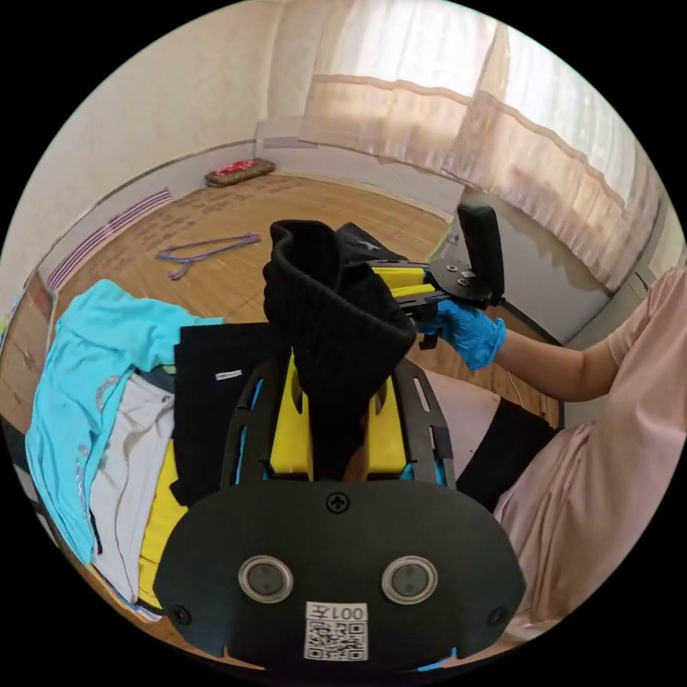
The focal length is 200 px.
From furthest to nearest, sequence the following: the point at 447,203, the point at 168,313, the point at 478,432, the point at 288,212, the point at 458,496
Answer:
the point at 447,203 > the point at 288,212 > the point at 168,313 > the point at 478,432 > the point at 458,496

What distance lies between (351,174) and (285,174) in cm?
63.0

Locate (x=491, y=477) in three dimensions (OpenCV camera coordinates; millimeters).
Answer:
(248, 218, 245)

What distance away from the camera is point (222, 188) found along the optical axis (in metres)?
1.168

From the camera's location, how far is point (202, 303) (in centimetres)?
46.6

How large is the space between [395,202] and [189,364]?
1.408 m

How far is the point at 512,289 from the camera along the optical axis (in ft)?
4.790

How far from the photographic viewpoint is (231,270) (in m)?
0.555

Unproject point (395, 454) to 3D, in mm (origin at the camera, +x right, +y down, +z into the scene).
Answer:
(18, 38, 66)

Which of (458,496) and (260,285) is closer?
(458,496)

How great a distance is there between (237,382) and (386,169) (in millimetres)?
1662

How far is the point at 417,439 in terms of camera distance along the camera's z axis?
2.76 inches

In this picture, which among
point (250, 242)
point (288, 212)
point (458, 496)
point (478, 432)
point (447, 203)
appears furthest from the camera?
point (447, 203)

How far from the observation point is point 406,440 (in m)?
0.071

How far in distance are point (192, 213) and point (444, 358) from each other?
1.877 m

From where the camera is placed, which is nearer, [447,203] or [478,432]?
[478,432]

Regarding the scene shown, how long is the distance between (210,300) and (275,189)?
3.848 ft

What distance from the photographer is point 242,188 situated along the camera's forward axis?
1132 millimetres

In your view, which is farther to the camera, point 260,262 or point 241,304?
point 260,262

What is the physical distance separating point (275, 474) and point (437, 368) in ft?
4.100

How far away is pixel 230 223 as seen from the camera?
0.764m

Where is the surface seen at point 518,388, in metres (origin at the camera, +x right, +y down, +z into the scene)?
(1.301, 0.301, 1.161)

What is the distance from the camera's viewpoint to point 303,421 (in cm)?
7.6
